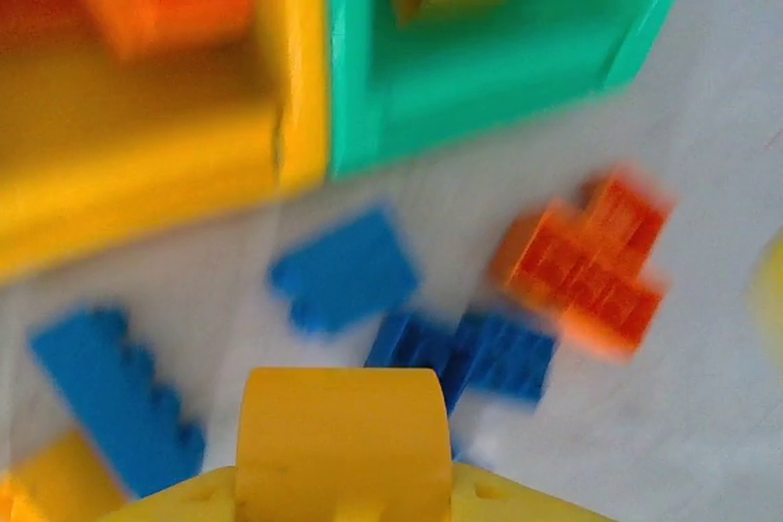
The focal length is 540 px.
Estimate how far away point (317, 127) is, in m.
0.152
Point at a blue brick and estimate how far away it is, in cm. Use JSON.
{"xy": [129, 414], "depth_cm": 15.7}
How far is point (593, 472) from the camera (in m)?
0.230
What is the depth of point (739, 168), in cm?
24.5
